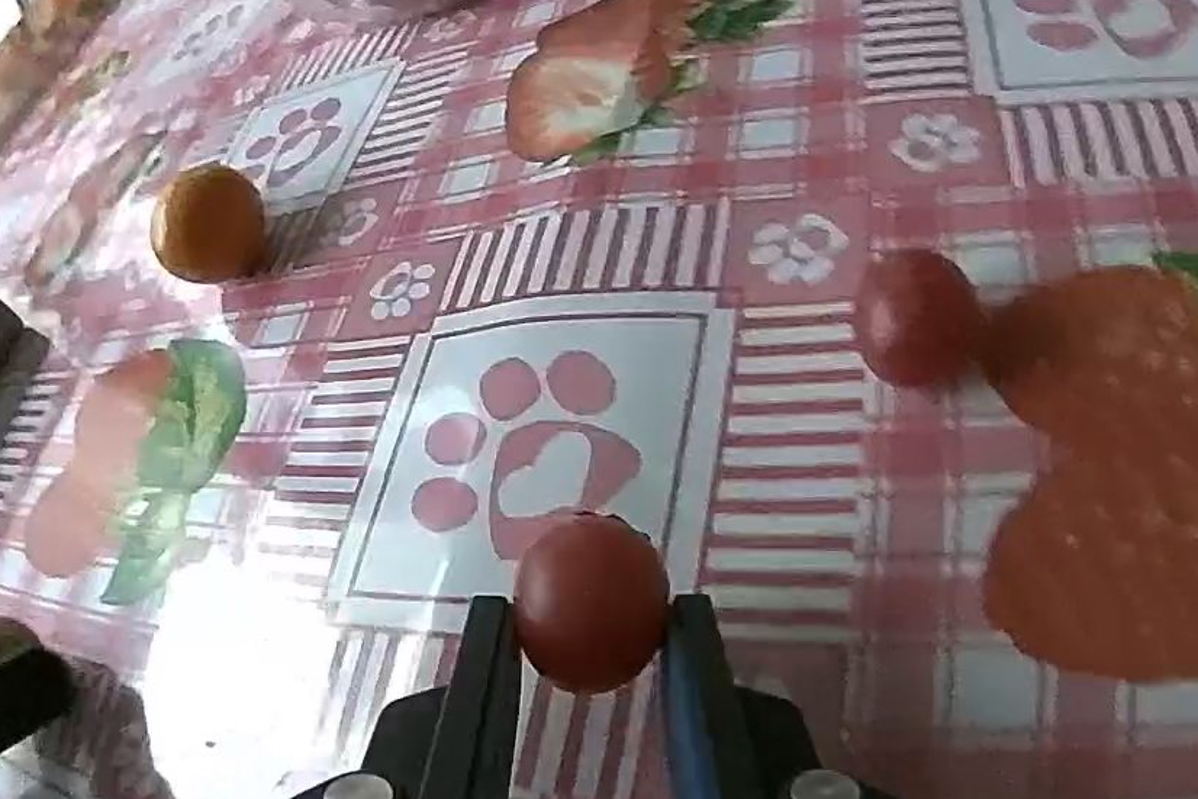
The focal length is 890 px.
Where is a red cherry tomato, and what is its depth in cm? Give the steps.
Pixel: (591, 599)
Edge pixels: (591, 511), (591, 695)
Size in pixels = 695 − 511 = 184 px
Physical size ≈ 2.4 cm
Distance from the camera = focal length × physical size ÷ size in pixels = 890 × 2.4 ÷ 184 = 11.6 cm
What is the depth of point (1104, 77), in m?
0.162
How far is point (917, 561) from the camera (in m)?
0.128
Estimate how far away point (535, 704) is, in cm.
13.9
